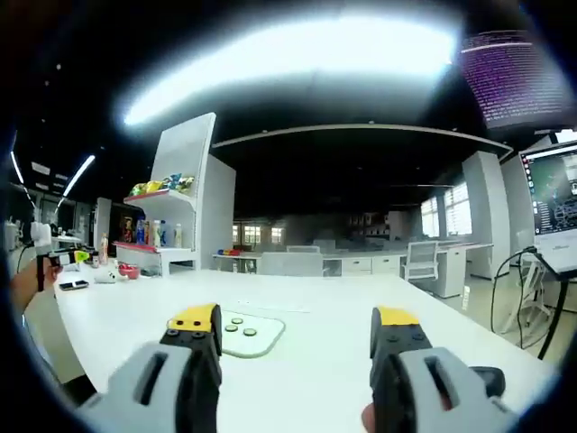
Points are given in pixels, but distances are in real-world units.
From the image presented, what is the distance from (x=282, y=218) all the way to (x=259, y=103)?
270.6 centimetres

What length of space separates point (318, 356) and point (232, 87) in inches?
109.67

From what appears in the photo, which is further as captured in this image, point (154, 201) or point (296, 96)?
point (296, 96)

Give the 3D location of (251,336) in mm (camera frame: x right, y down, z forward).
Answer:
(-107, 269, 359)

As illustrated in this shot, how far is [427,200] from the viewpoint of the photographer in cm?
408.2

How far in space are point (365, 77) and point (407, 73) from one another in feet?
1.89

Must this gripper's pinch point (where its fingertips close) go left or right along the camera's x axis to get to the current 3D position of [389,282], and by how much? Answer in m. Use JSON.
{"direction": "right", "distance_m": 0.453}

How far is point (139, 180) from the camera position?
12.065 ft

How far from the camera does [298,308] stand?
22.79 inches

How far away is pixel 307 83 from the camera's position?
200.2cm

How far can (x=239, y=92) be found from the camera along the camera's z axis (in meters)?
2.11

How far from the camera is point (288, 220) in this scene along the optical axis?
444.1cm

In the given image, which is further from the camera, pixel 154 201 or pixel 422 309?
pixel 154 201

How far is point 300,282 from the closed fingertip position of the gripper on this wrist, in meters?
0.92

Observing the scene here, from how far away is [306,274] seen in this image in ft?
3.98

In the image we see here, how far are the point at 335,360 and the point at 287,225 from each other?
417.3cm

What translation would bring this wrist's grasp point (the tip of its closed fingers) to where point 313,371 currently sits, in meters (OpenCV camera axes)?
(0.014, 0.205, 0.116)

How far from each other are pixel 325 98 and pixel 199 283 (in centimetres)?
259.5

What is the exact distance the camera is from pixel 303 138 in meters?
3.31

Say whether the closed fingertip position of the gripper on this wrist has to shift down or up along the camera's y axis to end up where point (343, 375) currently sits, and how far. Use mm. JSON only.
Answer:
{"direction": "down", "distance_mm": 201}

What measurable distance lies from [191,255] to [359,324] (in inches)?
46.59

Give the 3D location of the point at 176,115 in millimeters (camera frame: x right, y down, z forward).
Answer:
(-1959, -1643, 2257)

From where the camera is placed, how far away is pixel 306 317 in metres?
0.50

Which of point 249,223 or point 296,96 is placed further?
point 249,223

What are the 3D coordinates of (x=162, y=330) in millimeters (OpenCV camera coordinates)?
(-326, 271, 308)

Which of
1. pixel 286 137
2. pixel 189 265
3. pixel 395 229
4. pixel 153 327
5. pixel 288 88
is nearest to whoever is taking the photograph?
pixel 153 327

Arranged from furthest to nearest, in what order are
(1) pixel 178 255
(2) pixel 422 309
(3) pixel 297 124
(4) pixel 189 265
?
(3) pixel 297 124 → (4) pixel 189 265 → (1) pixel 178 255 → (2) pixel 422 309
